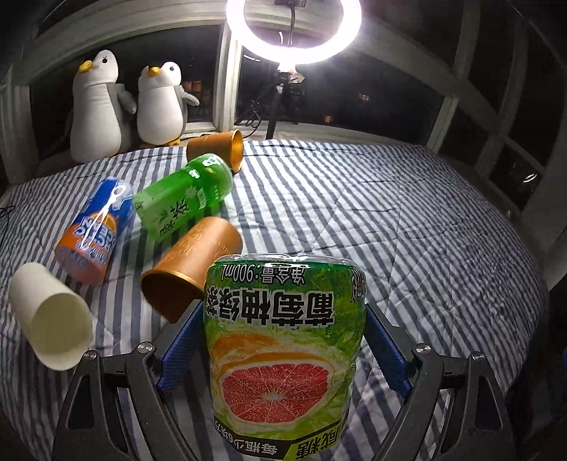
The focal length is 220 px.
lens-to-striped bedcover at column 389, row 231 distance - 310 mm.
camera depth of the green grapefruit-tea bottle at column 284, row 340 - 75 mm.
which nearer the orange cup at column 191, row 266 vs the surface at column 342, row 92 - The orange cup at column 191, row 266.
the surface at column 149, row 229 depth (from camera) - 202 mm.
the surface at column 366, row 418 depth value - 129 mm.
